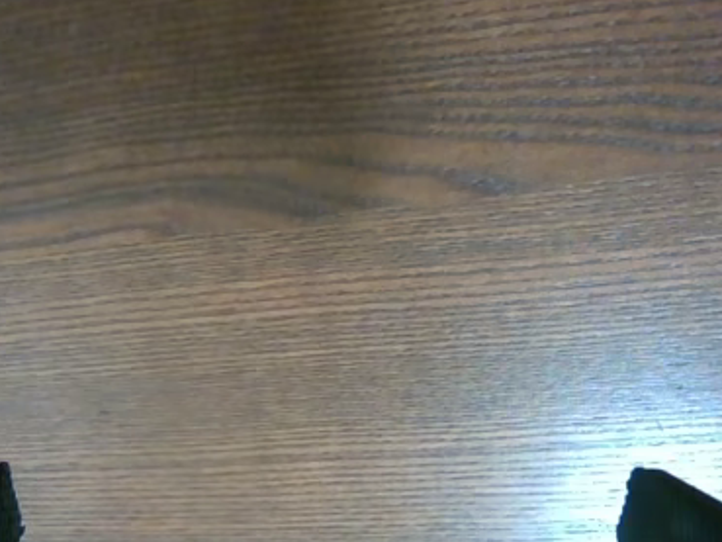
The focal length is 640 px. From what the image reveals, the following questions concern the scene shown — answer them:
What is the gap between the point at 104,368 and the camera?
0.640 feet

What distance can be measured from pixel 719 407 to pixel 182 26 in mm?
184

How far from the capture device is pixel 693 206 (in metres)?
0.175

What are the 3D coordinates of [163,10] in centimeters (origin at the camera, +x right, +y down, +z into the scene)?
(-5.6, -7.4, 17.6)

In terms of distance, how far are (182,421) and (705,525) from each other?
153 millimetres

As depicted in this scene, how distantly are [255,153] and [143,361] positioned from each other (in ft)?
0.241

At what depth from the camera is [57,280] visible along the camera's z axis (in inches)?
7.53

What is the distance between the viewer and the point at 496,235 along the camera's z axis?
17.9cm

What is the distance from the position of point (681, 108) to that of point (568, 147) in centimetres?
3.0

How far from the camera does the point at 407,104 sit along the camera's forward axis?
17.5 centimetres

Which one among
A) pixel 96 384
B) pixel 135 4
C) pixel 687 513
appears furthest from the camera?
pixel 96 384

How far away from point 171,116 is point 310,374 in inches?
3.40

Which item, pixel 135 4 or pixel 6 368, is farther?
pixel 6 368

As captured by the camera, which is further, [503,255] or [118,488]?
[118,488]

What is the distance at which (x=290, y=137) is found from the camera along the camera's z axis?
179mm

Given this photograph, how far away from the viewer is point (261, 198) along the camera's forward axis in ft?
0.599

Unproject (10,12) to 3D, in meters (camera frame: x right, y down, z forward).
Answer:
(-0.104, -0.077, 0.179)

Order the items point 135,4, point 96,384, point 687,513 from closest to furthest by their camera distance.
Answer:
point 687,513 < point 135,4 < point 96,384

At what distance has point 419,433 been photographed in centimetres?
19.1

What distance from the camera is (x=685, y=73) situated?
169 mm

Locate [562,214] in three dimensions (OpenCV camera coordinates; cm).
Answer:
(5.4, -1.6, 17.7)

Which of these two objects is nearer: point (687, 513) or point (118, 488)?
point (687, 513)

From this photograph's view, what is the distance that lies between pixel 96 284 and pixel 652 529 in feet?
0.528
